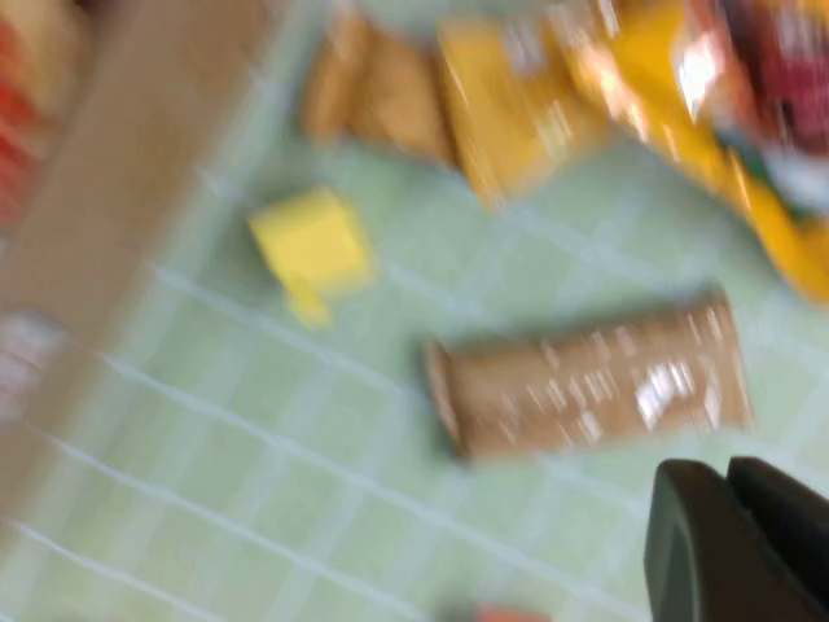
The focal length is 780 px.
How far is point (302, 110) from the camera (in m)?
0.329
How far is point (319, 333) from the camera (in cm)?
34.3
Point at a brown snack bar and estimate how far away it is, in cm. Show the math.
Pixel: (661, 372)
Edge pixels: (440, 410), (739, 358)
Size in pixels = √((739 - 440)² + (410 - 358)²) = 303 px
Actual size ≈ 12.8 cm
Distance = focal length × actual size / size in pixels = 780 × 12.8 / 303 = 33.0 cm
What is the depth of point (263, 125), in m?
0.330
